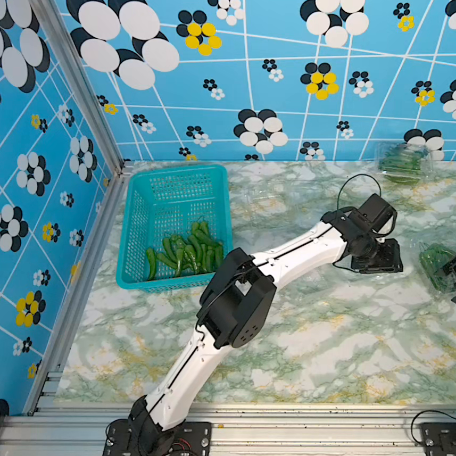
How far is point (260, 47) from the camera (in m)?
0.97
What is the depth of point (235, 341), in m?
0.57
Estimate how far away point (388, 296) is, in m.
0.95
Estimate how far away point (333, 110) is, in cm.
112.9
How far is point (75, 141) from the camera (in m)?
1.05
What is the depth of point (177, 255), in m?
0.97
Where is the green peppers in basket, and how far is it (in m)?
(177, 253), 0.968 m
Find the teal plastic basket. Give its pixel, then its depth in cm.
(173, 214), 111.2 cm
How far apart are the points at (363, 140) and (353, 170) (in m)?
0.10
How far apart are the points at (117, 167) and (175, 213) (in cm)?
29.7
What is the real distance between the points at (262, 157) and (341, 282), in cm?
49.0
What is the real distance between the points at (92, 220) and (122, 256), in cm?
31.7
